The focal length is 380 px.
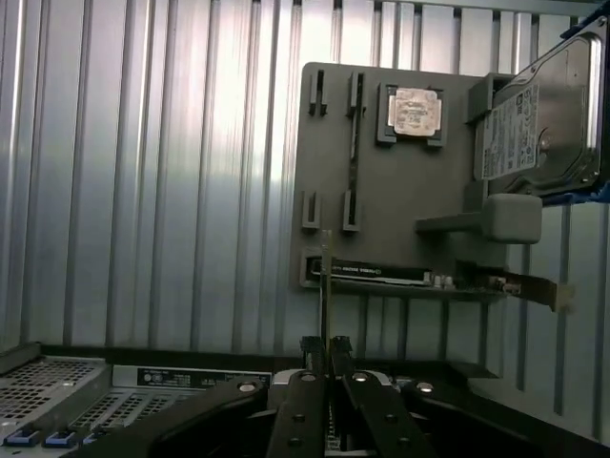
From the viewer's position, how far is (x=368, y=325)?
1.189 feet

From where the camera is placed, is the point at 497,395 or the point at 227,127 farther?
the point at 227,127

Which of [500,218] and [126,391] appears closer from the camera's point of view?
[500,218]

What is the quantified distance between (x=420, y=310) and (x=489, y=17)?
298 mm

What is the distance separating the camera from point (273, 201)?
35.8cm

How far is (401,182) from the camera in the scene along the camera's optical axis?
351mm

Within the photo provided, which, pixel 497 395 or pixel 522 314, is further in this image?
pixel 522 314

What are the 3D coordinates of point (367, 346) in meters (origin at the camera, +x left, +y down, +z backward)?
(-0.061, 0.109, -0.360)

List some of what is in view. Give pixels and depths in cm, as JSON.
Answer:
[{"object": "grey tray", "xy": [401, 190], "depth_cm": 35.1}]

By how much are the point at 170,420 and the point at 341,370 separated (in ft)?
0.178

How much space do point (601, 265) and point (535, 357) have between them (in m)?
0.114

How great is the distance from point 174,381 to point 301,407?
287mm

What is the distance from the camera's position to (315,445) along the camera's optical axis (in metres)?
0.073

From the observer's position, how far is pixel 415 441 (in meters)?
0.075

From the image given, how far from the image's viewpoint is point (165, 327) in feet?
1.149

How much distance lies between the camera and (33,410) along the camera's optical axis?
0.808 feet

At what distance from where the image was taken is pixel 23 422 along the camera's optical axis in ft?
0.770

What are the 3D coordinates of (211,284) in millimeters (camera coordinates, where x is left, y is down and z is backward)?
(88, 48, -354)
